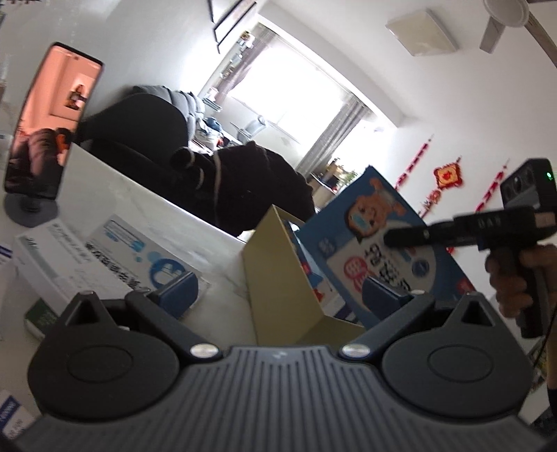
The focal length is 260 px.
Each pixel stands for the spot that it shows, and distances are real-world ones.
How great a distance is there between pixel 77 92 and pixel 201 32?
1.806 meters

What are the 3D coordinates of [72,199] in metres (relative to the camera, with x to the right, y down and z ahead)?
(-0.304, -0.023, 0.290)

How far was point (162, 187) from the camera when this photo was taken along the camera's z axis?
1.011 metres

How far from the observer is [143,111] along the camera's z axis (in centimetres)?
91.6

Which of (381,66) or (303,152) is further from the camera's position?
(303,152)

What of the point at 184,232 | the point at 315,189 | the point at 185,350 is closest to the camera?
the point at 185,350

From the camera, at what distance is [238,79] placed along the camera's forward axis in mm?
4107

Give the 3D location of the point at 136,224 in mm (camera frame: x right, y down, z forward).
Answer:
(-225, 15, 363)

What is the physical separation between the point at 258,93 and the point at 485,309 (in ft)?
15.819

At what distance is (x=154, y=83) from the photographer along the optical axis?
1.347 metres

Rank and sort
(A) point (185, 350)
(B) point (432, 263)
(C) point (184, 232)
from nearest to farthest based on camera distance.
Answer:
(A) point (185, 350)
(B) point (432, 263)
(C) point (184, 232)

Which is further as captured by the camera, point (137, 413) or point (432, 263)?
point (432, 263)

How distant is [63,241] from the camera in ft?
0.560

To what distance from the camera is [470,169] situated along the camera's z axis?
7.879ft

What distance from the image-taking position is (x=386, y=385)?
0.153ft

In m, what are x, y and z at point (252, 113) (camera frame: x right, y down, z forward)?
(-0.490, -1.844, 4.444)

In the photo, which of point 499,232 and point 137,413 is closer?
point 137,413

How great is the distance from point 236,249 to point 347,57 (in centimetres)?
390.3

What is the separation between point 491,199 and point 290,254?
2.761 metres

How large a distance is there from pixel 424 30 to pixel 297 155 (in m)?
3.504

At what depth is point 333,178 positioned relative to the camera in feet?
15.911

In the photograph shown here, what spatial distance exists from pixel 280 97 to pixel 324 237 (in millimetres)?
4700

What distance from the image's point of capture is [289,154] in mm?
4922
